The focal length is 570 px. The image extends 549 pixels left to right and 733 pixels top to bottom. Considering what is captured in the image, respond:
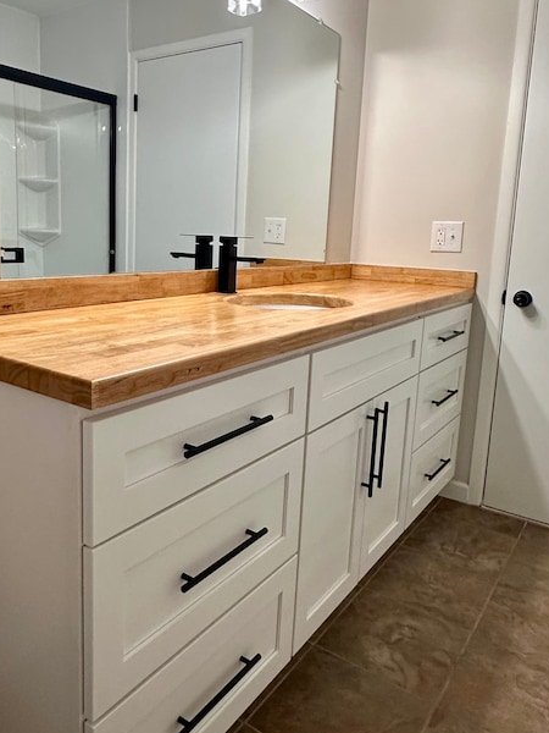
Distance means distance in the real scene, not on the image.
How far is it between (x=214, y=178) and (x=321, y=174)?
609 mm

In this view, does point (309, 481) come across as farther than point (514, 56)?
No

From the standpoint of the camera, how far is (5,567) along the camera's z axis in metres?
0.86

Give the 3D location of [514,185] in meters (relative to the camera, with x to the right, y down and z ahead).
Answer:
(0.85, -0.65, 2.08)

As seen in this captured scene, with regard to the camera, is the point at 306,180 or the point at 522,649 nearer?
the point at 522,649

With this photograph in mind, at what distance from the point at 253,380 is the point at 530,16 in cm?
182

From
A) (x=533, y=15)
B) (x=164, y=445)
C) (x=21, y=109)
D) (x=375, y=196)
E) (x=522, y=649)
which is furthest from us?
(x=375, y=196)

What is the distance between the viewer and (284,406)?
3.61 feet

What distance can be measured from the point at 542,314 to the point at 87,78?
5.54ft

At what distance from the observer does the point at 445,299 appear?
6.11 feet

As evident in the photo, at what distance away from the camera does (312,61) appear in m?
2.01

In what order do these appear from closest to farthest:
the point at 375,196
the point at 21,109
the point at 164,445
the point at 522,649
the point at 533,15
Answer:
the point at 164,445
the point at 21,109
the point at 522,649
the point at 533,15
the point at 375,196

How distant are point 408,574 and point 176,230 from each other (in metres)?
1.28

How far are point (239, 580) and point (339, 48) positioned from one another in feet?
6.41

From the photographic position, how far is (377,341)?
144cm

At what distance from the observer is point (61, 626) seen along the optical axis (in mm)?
780

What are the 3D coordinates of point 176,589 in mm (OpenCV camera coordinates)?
(-152, 340, 892)

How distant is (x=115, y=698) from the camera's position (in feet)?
2.66

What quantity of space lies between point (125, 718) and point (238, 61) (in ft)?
5.55

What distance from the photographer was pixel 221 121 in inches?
67.1

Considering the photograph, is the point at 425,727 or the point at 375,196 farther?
the point at 375,196

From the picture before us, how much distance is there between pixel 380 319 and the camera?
1395mm

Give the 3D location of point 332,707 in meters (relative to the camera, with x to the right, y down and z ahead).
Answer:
(0.13, 0.77, 1.35)
